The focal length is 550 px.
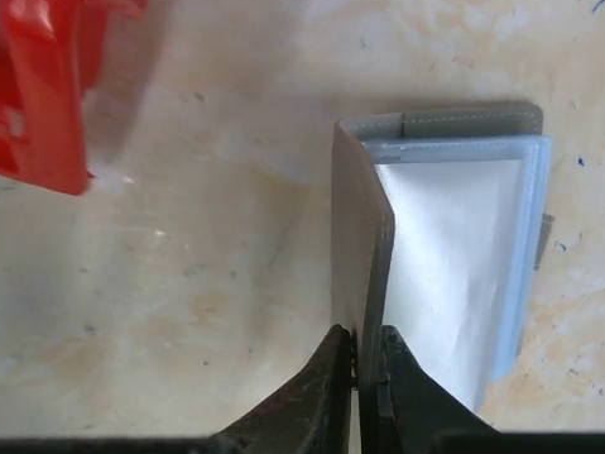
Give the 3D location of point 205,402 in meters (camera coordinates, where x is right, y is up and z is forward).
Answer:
(-0.036, -0.067, 0.210)

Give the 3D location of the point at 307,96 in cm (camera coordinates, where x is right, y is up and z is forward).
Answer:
(0.2, 4.2, 18.4)

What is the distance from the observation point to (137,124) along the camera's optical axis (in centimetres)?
18.1

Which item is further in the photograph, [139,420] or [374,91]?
[139,420]

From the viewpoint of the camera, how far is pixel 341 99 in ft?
0.606

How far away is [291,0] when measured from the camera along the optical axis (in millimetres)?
175

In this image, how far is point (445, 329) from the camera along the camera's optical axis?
0.203m

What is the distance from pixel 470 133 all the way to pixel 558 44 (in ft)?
0.145

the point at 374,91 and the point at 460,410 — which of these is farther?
the point at 374,91

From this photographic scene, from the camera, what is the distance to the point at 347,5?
0.582 ft

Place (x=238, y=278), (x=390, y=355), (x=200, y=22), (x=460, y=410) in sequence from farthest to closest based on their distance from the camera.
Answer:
(x=238, y=278)
(x=200, y=22)
(x=390, y=355)
(x=460, y=410)

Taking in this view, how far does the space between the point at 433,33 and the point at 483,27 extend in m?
0.018

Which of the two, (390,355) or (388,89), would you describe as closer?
(390,355)

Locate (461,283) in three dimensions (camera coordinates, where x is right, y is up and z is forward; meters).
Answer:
(0.060, -0.021, 0.200)

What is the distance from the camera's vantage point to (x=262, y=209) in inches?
7.56

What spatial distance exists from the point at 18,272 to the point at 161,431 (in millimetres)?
76

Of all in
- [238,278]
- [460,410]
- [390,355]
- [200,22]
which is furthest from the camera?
[238,278]

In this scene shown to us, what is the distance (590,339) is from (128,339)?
18.7 centimetres

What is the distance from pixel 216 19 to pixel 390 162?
0.233 ft

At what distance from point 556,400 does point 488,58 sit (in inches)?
5.94

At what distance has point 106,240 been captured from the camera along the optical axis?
0.190 m

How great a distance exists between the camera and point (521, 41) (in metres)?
0.185

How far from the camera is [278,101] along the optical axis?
0.183m
